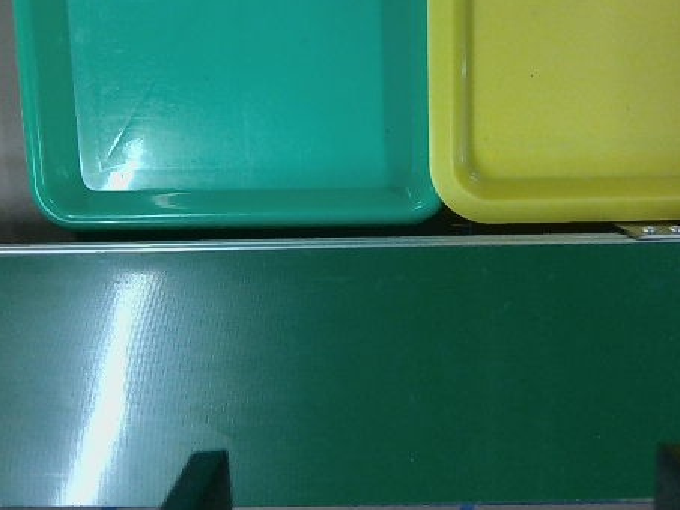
Going sideways, which direction moves the gripper away from the yellow tray near (649, 11): right or left? Left
In the camera view, which way is the green tray near (221, 15) from the yellow tray near (649, 11): left or right? Left
gripper needs to back off from the yellow tray near (649, 11) — up or down in the frame? Down
